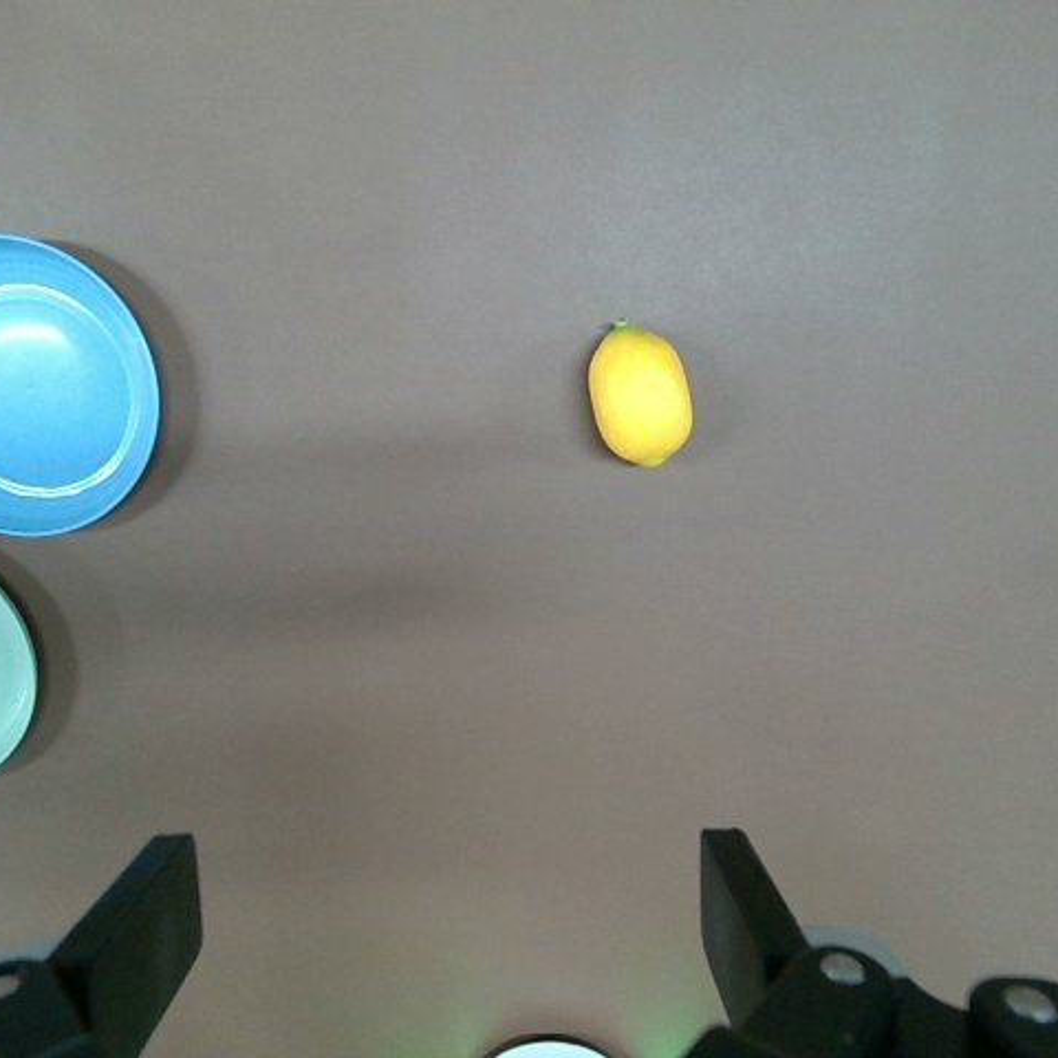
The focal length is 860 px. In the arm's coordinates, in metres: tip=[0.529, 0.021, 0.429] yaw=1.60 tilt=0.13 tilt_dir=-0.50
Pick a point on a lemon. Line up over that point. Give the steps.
Lemon: at (642, 402)
Spot straight below the gripper: (526, 477)
Error right in the picture ≈ 0.073 m
Error up in the picture ≈ 0.055 m
Picture right, in the arm's axes = (cos(yaw), sin(yaw)) = (cos(1.60), sin(1.60)) = (-0.029, 1.000)
Picture up, in the arm's axes = (-sin(yaw), cos(yaw)) = (-1.000, -0.029)
Move = error right · picture right + error up · picture up = 0.073 · (-0.029, 1.000) + 0.055 · (-1.000, -0.029) = (-0.057, 0.071) m
New position = tip + move = (0.529, 0.021) + (-0.057, 0.071) = (0.472, 0.092) m
Distance to move = √((-0.057)² + 0.071²) = 0.091 m
Already lined up (within 0.02 m)? 0.091 ≥ 0.02, so no
